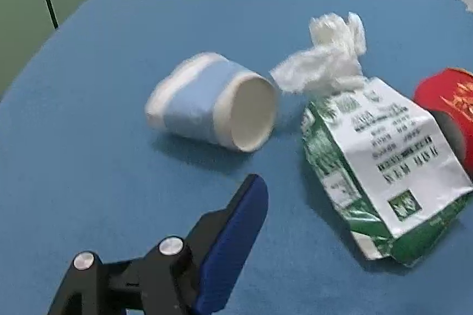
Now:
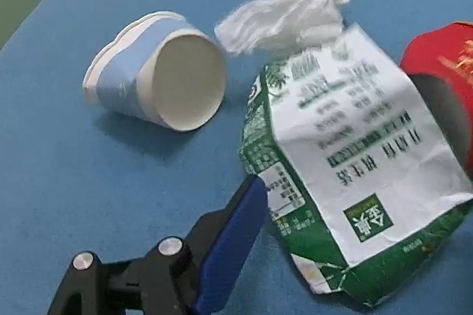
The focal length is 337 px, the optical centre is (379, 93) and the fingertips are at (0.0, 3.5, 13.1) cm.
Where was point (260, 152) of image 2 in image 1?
[329, 161]
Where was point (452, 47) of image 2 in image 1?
[448, 89]
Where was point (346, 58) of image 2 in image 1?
[378, 100]
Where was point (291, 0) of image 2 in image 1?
[329, 53]
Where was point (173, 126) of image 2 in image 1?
[240, 147]
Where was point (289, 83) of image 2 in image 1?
[339, 115]
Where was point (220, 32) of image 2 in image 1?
[276, 76]
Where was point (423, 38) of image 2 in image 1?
[427, 82]
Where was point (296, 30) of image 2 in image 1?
[333, 76]
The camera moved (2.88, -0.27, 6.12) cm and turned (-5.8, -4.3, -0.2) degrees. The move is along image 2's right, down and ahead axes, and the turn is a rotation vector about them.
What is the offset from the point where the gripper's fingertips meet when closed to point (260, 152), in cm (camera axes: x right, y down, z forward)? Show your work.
Match in image 1: (329, 161)
Lens distortion: small
With the camera's turn undone = (329, 161) rotated by (5.8, 4.3, 0.2) degrees = (355, 126)
Disparity in x = 355 − 260 = 95 px
Pixels from centre = 355 − 379 = -24 px
Depth = (focal length × move right − pixels from centre × move ahead) / disparity = (337 × 2.88 − (-24) × 6.12) / 95 = (970.56 − (-146.88)) / 95 = 1117.44 / 95 = 11.8 cm
Right of the camera ≈ -4.4 cm
Down from the camera ≈ 2.2 cm
From the fingertips = (right, down, depth) − fingertips = (-4.4, 2.2, 11.8) − (0.0, 3.5, 13.1) = (-4.4, -1.3, -1.3) cm
Would the fingertips close on that exact spot? maybe
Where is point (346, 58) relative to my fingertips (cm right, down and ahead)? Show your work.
Match in image 1: (378, 100)
Lens distortion: small
With the camera's turn undone = (378, 100) rotated by (5.8, 4.3, 0.2) degrees = (403, 66)
Disparity in x = 403 − 346 = 57 px
Pixels from centre = 403 − 379 = 24 px
Depth = (focal length × move right − pixels from centre × move ahead) / disparity = (337 × 2.88 − 24 × 6.12) / 57 = (970.56 − 146.88) / 57 = 823.68 / 57 = 14.5 cm
Right of the camera = (x − centre x) × depth / focal length = (346 − 379) × 14.5 / 337 = -1.4 cm
Down from the camera = (y − centre y) × depth / focal length = (58 − 93) × 14.5 / 337 = -1.5 cm
From the fingertips = (right, down, depth) − fingertips = (-1.4, -1.5, 14.5) − (0.0, 3.5, 13.1) = (-1.4, -5.0, 1.4) cm
Would the fingertips close on that exact spot? no
